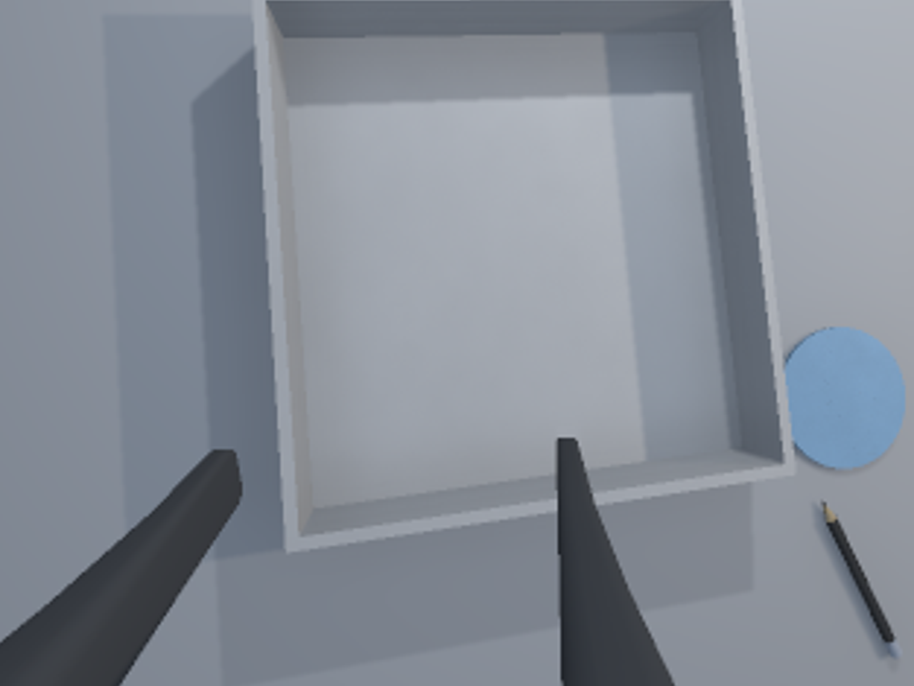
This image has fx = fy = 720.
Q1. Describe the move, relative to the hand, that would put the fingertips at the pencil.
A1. right 22.2 cm / down 27.2 cm / forward 27.7 cm

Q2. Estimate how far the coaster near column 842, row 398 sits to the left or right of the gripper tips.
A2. right 21.5 cm

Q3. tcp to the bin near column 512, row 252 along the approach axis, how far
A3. 32.1 cm

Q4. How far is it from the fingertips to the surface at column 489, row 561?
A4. 34.5 cm

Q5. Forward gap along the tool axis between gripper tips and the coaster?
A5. 32.3 cm

